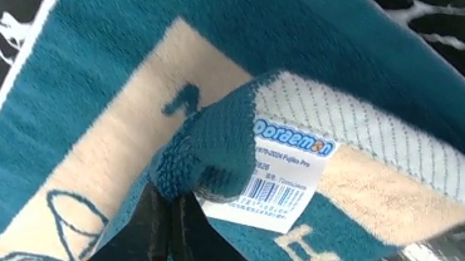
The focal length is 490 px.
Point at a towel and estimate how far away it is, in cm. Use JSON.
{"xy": [200, 55], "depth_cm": 20.7}
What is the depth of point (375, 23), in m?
0.168
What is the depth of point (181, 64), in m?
0.214
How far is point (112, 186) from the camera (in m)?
0.292
